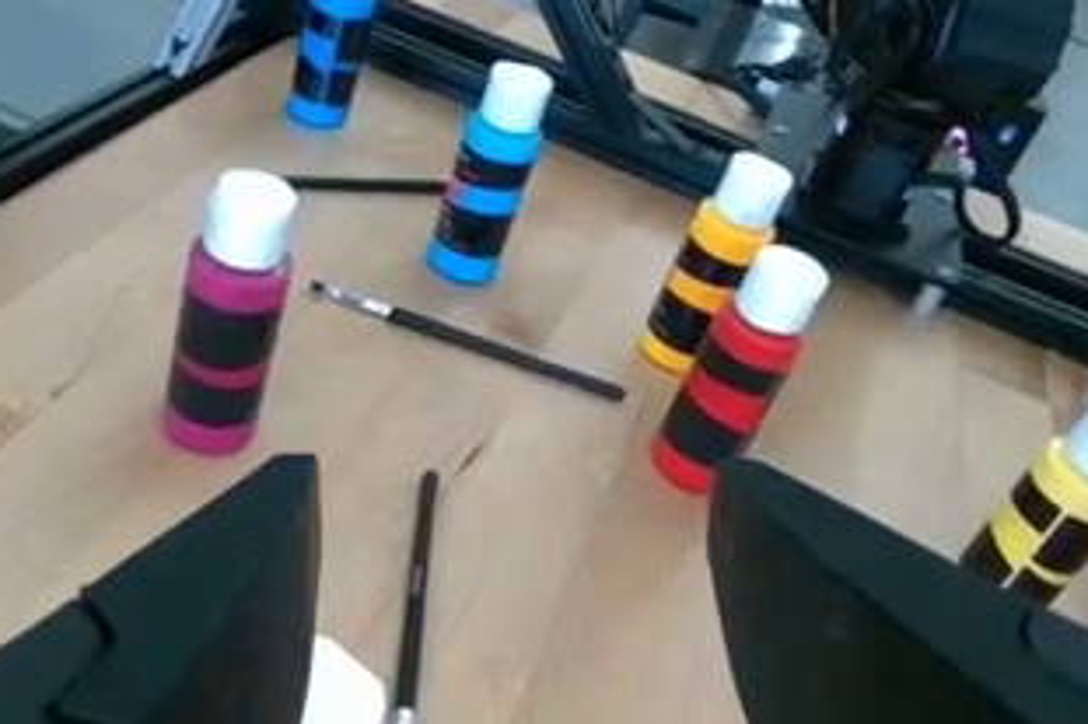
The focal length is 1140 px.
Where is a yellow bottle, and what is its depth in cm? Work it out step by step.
Position in the image: (750, 180)
Opposite edges: (665, 364), (768, 157)
Span in the image = sqrt((768 - 665)^2 + (364 - 157)^2) = 231 px
Physical span: about 10.1 cm
Depth = focal length * physical span / span in the image = 1140 * 10.1 / 231 = 49.8 cm
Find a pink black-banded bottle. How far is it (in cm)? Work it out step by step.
Position in the image: (236, 264)
Opposite edges: (183, 303), (279, 322)
Span in the image = sqrt((279 - 183)^2 + (322 - 303)^2) = 98 px
Physical span: about 3.2 cm
Depth = focal length * physical span / span in the image = 1140 * 3.2 / 98 = 37.2 cm
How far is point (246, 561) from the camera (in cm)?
8.1
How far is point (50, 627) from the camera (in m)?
0.071
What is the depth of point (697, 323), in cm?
49.1
